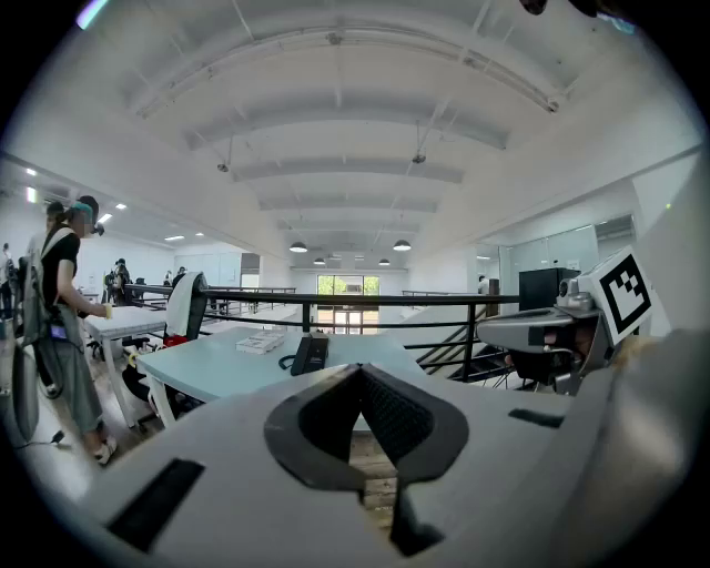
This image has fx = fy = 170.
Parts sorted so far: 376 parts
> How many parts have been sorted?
376 parts
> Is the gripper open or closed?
Partly open, tips nearly touching
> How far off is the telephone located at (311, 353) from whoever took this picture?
0.63 meters
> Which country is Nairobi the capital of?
Kenya
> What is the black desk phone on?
The black desk phone is on the pale table in front of the railing.
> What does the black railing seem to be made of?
Metal
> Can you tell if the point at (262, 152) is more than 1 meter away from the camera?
yep
